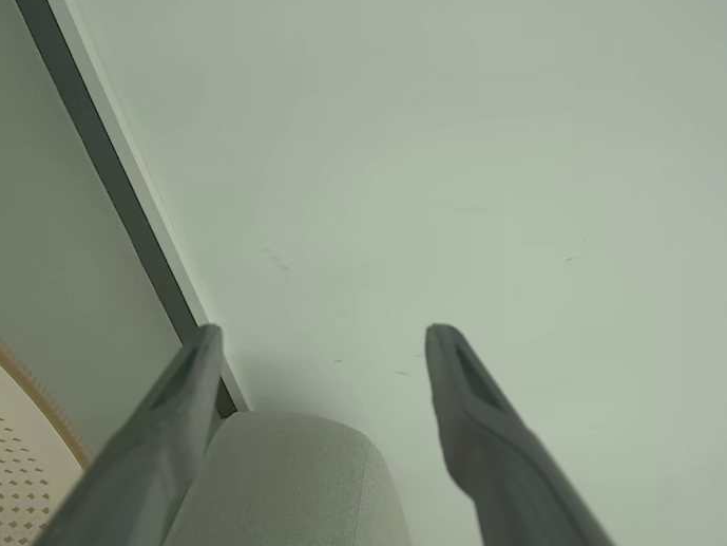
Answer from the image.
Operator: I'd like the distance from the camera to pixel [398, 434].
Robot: 840 mm
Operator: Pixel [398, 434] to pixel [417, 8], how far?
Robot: 616 mm
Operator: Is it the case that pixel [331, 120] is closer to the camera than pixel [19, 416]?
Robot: Nope
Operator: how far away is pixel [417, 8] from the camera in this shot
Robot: 547 mm
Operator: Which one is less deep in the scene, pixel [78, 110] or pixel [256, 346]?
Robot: Pixel [78, 110]
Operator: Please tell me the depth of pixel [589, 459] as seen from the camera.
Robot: 836 mm
